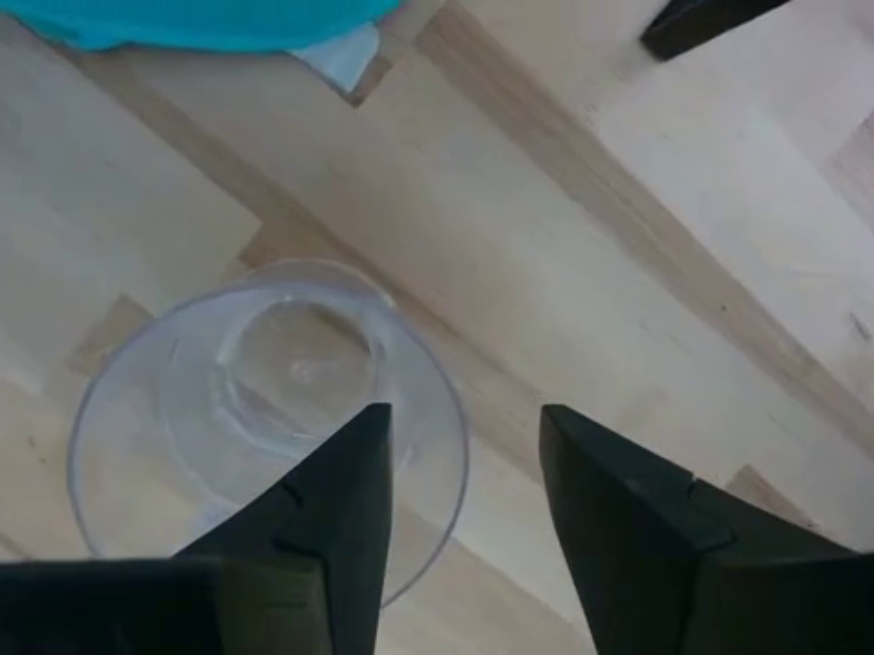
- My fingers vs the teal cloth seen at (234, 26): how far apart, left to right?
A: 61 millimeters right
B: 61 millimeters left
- B
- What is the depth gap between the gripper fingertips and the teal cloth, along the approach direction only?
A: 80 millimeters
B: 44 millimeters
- A
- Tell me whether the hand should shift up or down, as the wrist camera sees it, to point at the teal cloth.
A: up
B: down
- A
